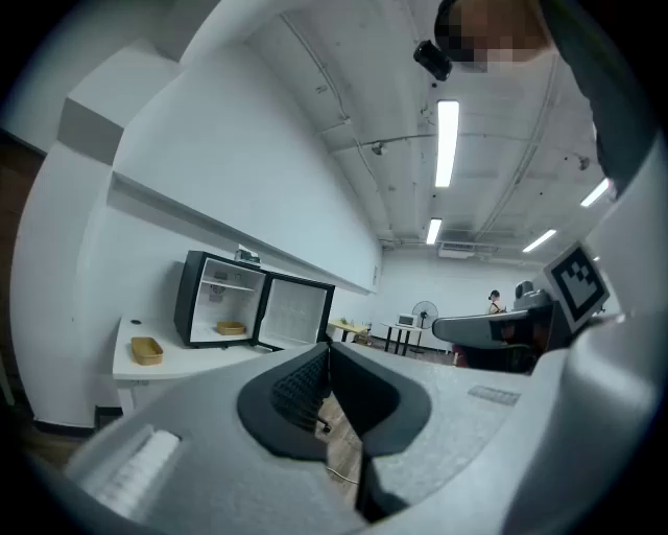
Tell me which of the spot at pixel <438, 347> and the spot at pixel <456, 208> is more distant from the lens.
spot at pixel <438, 347>
Tell me which of the spot at pixel <305, 167> and the spot at pixel <339, 254> is more distant from the lens.
spot at pixel <339, 254>
Tell me which of the spot at pixel <328, 254> and the spot at pixel <346, 302> is more distant from the lens.
spot at pixel <346, 302>
